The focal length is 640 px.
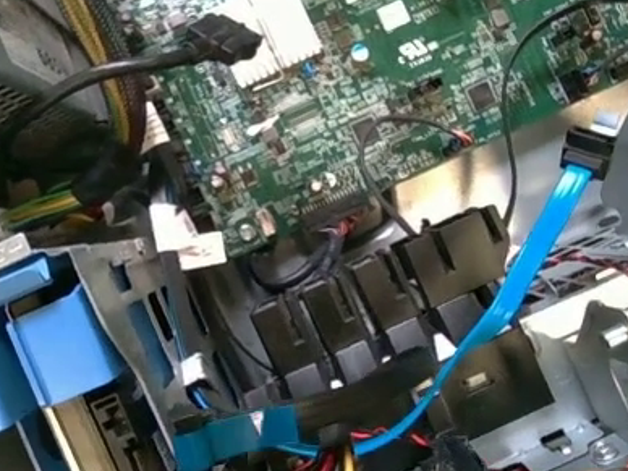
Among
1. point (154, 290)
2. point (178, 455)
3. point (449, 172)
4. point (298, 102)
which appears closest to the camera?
point (178, 455)

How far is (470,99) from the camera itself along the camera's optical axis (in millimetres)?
313

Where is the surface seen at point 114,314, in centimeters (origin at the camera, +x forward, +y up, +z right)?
(18.4, -2.3, -5.8)

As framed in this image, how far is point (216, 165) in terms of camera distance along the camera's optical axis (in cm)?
29.9

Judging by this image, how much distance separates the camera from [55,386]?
0.173 metres

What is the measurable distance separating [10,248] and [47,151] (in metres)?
0.112

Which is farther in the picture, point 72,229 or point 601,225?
point 601,225

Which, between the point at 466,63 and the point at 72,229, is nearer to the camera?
the point at 72,229

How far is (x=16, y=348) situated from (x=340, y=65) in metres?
0.203

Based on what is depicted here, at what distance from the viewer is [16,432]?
227 mm

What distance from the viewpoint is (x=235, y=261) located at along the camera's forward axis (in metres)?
0.325

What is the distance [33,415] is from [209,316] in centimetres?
7.5

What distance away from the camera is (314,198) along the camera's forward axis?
1.024ft

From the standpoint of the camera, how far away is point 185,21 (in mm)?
305

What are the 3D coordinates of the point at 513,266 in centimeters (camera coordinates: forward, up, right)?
(19.5, -0.9, 6.0)

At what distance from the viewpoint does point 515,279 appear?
194 millimetres

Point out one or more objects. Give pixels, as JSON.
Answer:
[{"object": "blue data cable", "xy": [530, 269]}]

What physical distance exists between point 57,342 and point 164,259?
0.251 ft
